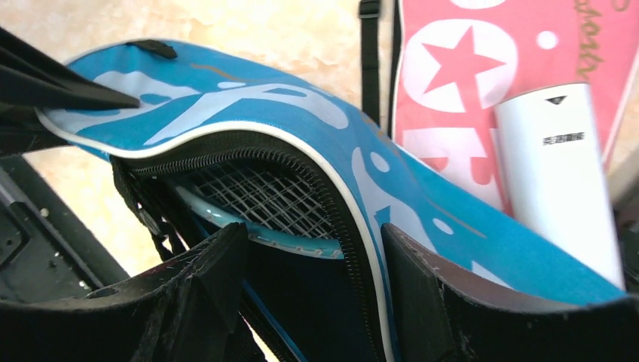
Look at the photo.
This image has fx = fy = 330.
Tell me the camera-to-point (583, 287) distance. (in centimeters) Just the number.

21.3

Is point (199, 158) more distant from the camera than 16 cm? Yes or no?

No

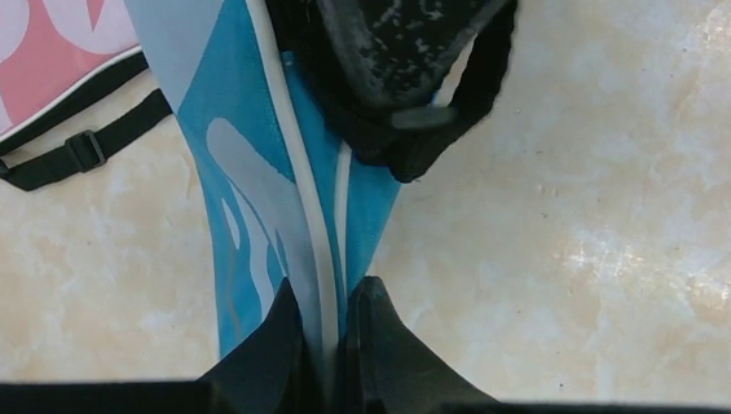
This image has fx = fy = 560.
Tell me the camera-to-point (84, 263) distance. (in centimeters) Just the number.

35.0

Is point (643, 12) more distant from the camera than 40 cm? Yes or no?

No

